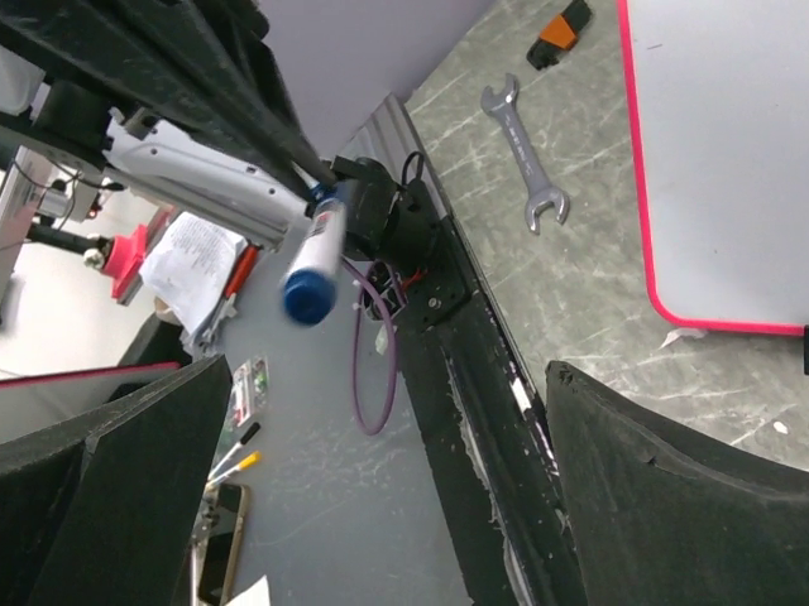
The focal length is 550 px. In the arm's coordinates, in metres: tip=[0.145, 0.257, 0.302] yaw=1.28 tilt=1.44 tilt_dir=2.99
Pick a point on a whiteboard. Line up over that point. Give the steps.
Whiteboard: pixel (780, 87)
Where the gripper would land: (741, 497)
Gap right in the picture ≈ 0.103 m
Gap up in the picture ≈ 0.185 m
Picture right, in the arm's axes = (cos(yaw), sin(yaw)) = (cos(1.28), sin(1.28)) = (0.287, 0.958)
Picture up, in the arm's axes = (-sin(yaw), cos(yaw)) = (-0.958, 0.287)
Move = gap right * picture right + gap up * picture up = 0.103 * (0.287, 0.958) + 0.185 * (-0.958, 0.287) = (-0.148, 0.152) m
New position = tip + move = (0.145, 0.257) + (-0.148, 0.152) = (-0.003, 0.409) m
Distance to move = sqrt((-0.148)^2 + 0.152^2) = 0.212 m
Already lined up (within 0.02 m)? 0.212 >= 0.02, so no
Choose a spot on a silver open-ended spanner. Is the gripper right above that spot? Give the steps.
Silver open-ended spanner: pixel (550, 196)
Where the gripper would land: (741, 497)
Gap right in the picture ≈ -0.086 m
Gap up in the picture ≈ 0.277 m
Picture right, in the arm's axes = (cos(yaw), sin(yaw)) = (cos(1.28), sin(1.28)) = (0.287, 0.958)
Picture up, in the arm's axes = (-sin(yaw), cos(yaw)) = (-0.958, 0.287)
Move = gap right * picture right + gap up * picture up = -0.086 * (0.287, 0.958) + 0.277 * (-0.958, 0.287) = (-0.290, -0.003) m
New position = tip + move = (0.145, 0.257) + (-0.290, -0.003) = (-0.145, 0.254) m
Distance to move = sqrt((-0.290)^2 + (-0.003)^2) = 0.290 m
Lined up (within 0.02 m)? 0.290 >= 0.02, so no
